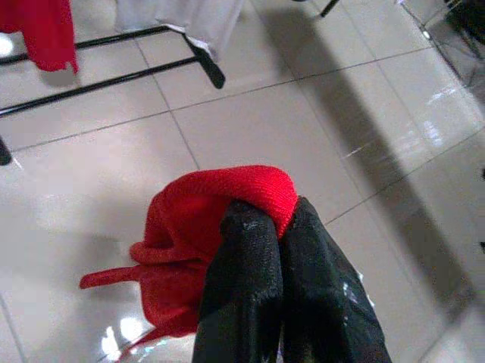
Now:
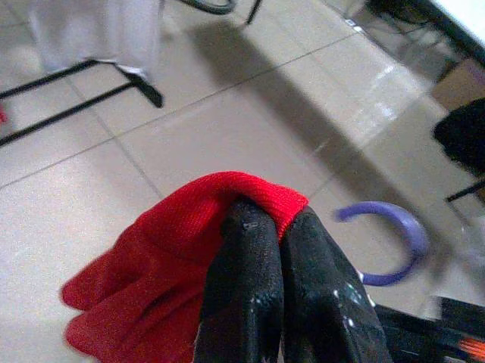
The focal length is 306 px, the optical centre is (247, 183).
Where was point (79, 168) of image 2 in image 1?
[132, 134]
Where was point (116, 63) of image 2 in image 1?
[186, 34]
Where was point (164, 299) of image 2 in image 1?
moved
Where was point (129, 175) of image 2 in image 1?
[178, 151]
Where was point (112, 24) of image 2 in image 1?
out of view
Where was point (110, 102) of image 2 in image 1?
[173, 73]
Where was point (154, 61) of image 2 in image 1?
[225, 40]
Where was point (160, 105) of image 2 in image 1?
[220, 86]
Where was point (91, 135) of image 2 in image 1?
[149, 104]
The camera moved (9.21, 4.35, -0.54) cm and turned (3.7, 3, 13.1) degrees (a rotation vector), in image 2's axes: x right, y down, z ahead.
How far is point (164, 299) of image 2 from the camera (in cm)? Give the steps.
Same point in image 1: it moved, so can't triangulate
Depth by eye ≈ 11.7 cm
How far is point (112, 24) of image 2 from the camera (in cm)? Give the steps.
Same point in image 1: out of view, so can't triangulate
Depth by eye ≈ 91.7 cm
